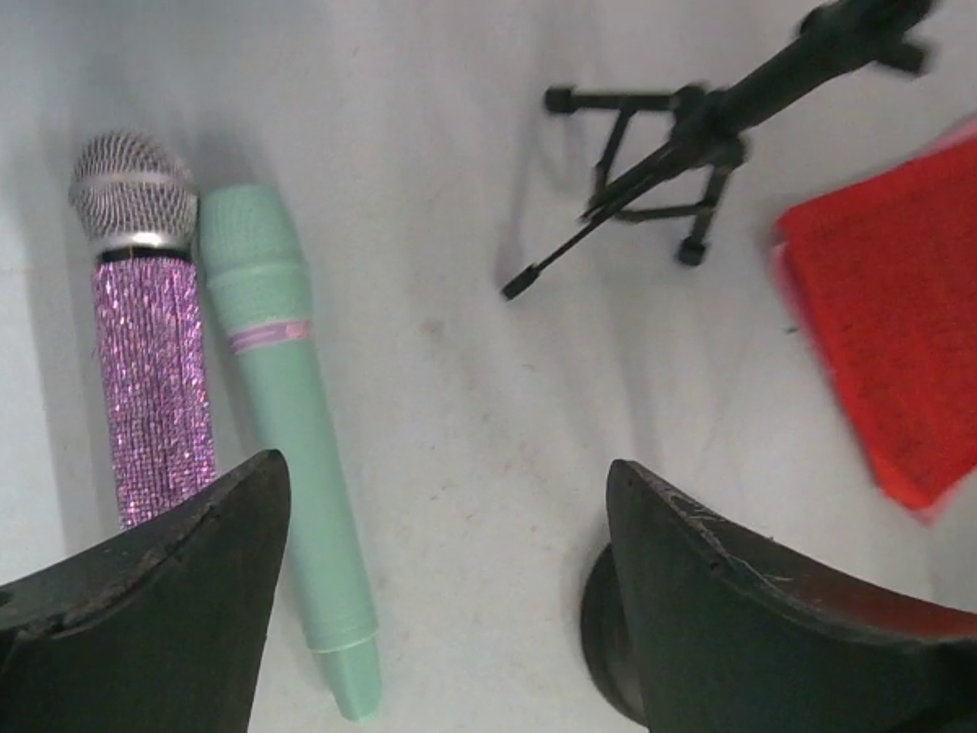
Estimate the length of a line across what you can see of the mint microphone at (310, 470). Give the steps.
Actual size ~ 23.2 cm
Endpoints: (232, 188), (377, 709)
Size in the image = sqrt((377 - 232)**2 + (709 - 188)**2) = 541 px
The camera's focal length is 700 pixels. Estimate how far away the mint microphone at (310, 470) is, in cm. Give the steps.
Depth = focal length * actual size / size in the image = 700 * 23.2 / 541 = 30.0 cm
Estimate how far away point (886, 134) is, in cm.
49.3
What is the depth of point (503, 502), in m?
0.358
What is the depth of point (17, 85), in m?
0.307
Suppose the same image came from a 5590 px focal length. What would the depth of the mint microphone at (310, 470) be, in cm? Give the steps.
Depth = focal length * actual size / size in the image = 5590 * 23.2 / 541 = 239.7 cm
